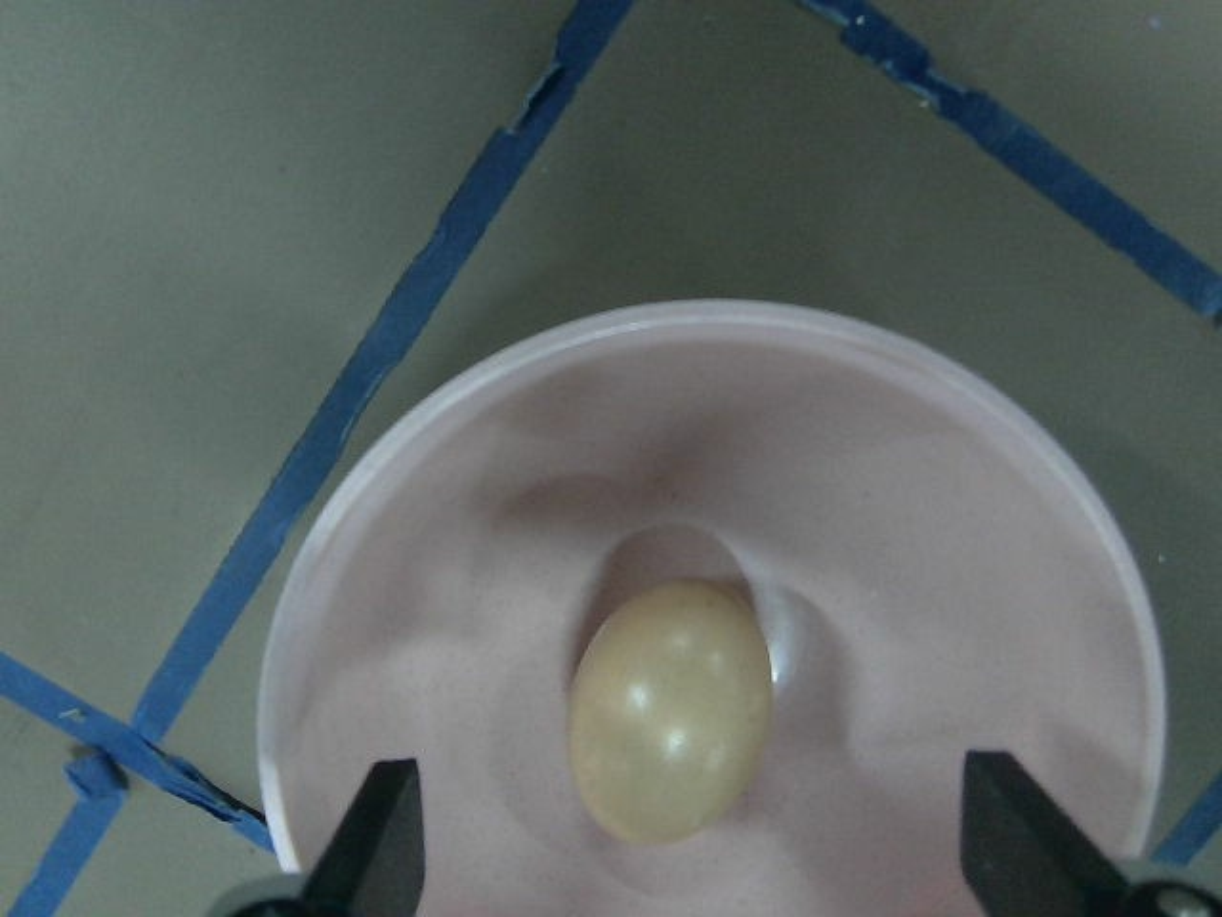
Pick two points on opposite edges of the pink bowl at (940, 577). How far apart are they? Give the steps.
Actual size ~ 15.0 cm
Opposite edges: (279, 608), (1148, 608)
Size in pixels = 1148 - 279 = 869 px
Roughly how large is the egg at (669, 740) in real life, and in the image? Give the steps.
Actual size ~ 5.4 cm
Opposite edges: (669, 583), (669, 841)
Size in pixels = 841 - 583 = 258 px
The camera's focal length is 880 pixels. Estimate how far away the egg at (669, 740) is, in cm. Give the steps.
Depth = focal length * actual size / size in pixels = 880 * 5.4 / 258 = 18.4 cm
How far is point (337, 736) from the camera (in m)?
0.170
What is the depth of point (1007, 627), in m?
0.172
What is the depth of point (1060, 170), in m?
0.200
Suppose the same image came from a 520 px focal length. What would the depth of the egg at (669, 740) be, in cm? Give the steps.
Depth = focal length * actual size / size in pixels = 520 * 5.4 / 258 = 10.9 cm
